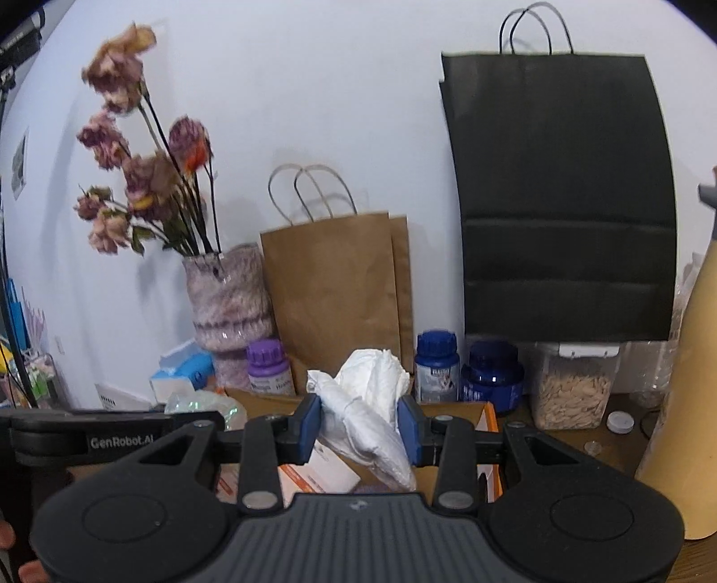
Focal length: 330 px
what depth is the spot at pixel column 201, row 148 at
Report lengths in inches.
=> It's about 11.2 inches away.
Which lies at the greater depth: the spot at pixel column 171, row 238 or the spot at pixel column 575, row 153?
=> Looks like the spot at pixel column 171, row 238.
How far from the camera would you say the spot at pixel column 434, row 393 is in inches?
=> The camera is 17.3 inches from the spot at pixel column 434, row 393.
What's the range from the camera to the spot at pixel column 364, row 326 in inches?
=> Roughly 17.1 inches.
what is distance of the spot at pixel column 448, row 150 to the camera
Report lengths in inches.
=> Estimated at 15.7 inches.
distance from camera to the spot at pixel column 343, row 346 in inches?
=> Maybe 17.7 inches.
